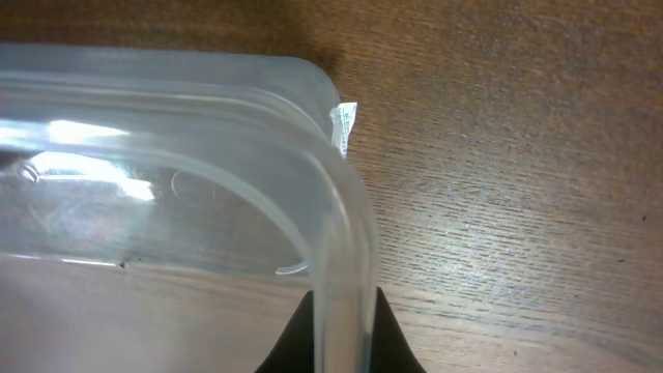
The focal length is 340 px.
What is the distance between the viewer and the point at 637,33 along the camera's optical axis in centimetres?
11.1

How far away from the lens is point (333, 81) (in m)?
0.129

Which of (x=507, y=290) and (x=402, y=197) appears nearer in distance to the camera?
(x=402, y=197)

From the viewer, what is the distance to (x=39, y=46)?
13.5cm

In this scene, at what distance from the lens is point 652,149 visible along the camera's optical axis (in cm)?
12.9

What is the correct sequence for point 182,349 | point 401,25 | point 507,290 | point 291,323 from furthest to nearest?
1. point 182,349
2. point 507,290
3. point 401,25
4. point 291,323

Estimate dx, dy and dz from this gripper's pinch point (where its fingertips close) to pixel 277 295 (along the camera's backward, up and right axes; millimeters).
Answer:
(-95, -28, -29)

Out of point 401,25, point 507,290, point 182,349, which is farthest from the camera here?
point 182,349

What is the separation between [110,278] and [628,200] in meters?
0.267

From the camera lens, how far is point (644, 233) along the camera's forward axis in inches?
5.80

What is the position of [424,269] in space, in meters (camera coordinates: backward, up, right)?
(-0.170, -0.043, 0.049)

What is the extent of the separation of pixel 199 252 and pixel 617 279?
21.0cm

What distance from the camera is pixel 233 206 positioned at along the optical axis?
0.530 feet

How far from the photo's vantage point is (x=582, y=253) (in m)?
0.156

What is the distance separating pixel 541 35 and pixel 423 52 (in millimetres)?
40

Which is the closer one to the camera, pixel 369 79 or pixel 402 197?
pixel 369 79

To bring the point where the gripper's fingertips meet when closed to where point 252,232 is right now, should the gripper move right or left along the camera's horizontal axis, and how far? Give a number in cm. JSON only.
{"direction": "left", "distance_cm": 3.8}

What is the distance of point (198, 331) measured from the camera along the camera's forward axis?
0.702ft

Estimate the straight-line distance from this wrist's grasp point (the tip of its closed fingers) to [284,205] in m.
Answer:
0.071

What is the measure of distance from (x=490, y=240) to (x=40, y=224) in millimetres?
234

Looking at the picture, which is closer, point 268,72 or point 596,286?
point 268,72

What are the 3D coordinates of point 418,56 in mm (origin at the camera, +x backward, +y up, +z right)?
(-122, 47, 33)

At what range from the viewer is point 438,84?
12.6 cm

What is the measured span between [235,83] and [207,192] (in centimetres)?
5.5

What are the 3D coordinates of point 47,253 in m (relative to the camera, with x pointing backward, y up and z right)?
(-0.193, -0.039, -0.163)

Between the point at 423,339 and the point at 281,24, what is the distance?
181mm

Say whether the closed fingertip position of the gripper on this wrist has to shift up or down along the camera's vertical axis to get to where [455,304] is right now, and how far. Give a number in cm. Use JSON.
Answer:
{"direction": "down", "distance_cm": 2.9}
